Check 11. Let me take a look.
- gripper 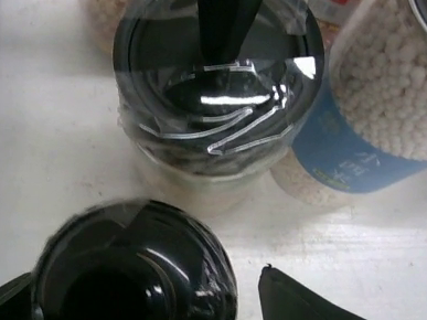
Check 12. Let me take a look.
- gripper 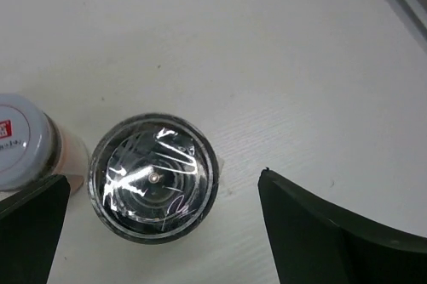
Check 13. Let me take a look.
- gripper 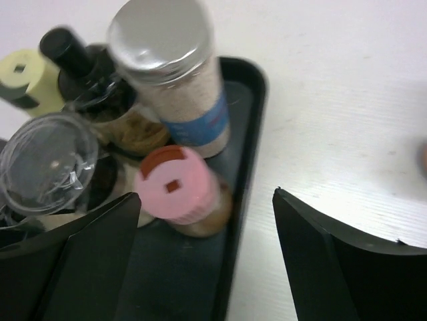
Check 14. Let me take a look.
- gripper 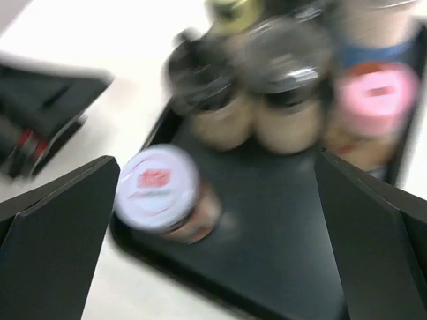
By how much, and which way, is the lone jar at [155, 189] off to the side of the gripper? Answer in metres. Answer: Left 0.05 m
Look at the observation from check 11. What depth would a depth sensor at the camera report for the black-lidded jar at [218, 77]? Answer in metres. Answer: 0.12 m
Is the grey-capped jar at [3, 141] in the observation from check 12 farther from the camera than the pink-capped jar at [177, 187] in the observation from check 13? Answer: Yes
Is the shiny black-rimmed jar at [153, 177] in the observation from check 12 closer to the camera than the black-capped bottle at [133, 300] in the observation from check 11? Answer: No
